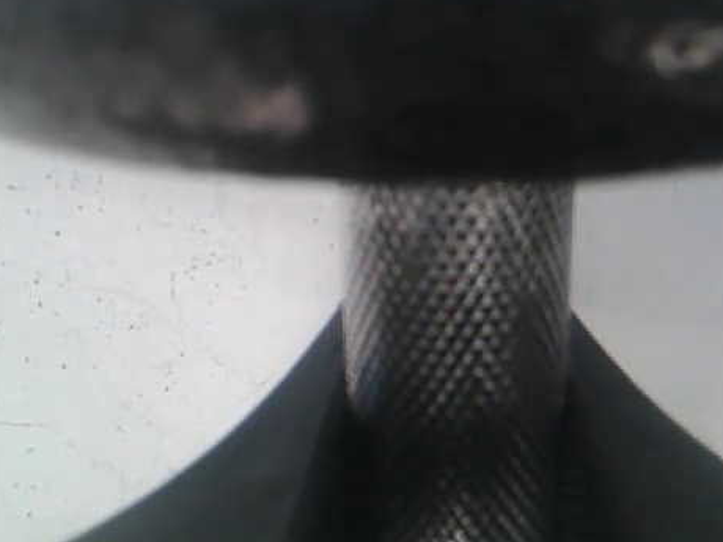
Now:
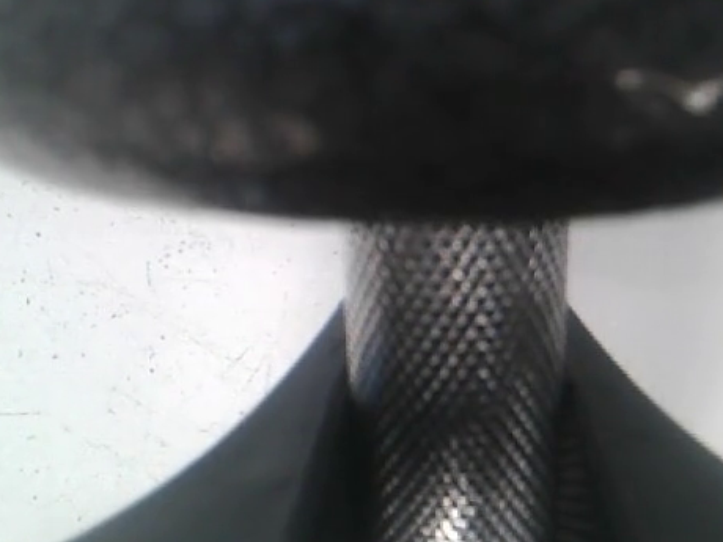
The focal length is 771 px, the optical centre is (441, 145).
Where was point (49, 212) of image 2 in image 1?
[71, 211]
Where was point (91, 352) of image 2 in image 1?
[104, 364]
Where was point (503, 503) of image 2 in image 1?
moved
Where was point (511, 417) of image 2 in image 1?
moved
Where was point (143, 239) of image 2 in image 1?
[170, 248]
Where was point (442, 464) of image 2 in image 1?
moved
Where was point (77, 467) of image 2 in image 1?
[78, 486]
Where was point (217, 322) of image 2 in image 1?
[242, 343]
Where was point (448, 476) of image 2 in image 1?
moved
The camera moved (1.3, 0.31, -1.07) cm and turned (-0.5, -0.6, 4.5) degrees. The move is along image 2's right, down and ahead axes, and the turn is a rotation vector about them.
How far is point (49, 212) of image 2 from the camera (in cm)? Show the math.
In image 1: (71, 211)
Lens distortion: small
Corrected for the turn = (71, 211) rotated by (0.5, 0.6, -4.5) degrees = (87, 232)
Disparity in x = 87 − 49 = 38 px
Pixels from centre = 87 − 441 = -354 px
Depth = (focal length × move right − pixels from centre × move ahead) / disparity = (771 × 1.3 − (-354) × (-1.07)) / 38 = (1002.3 − 378.78) / 38 = 623.52 / 38 = 16.4 cm
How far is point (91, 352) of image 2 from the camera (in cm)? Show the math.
In image 1: (104, 364)
Lens distortion: small
Corrected for the turn = (104, 364) rotated by (0.5, 0.6, -4.5) degrees = (132, 381)
Disparity in x = 132 − 91 = 41 px
Pixels from centre = 132 − 441 = -309 px
Depth = (focal length × move right − pixels from centre × move ahead) / disparity = (771 × 1.3 − (-309) × (-1.07)) / 41 = (1002.3 − 330.63) / 41 = 671.67 / 41 = 16.4 cm
